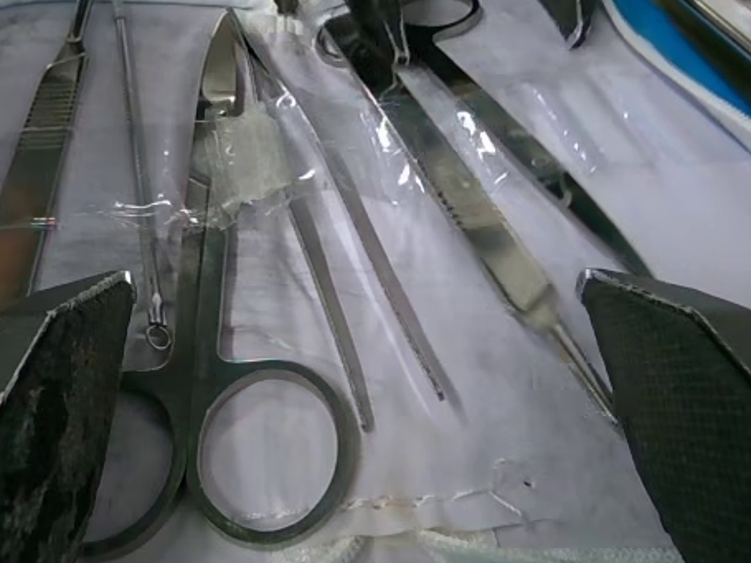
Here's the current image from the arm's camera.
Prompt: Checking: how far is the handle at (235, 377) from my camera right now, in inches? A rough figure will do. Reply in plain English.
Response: Around 4 inches.

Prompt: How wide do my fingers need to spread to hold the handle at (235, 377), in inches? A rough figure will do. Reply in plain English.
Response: Close to 1 inch.

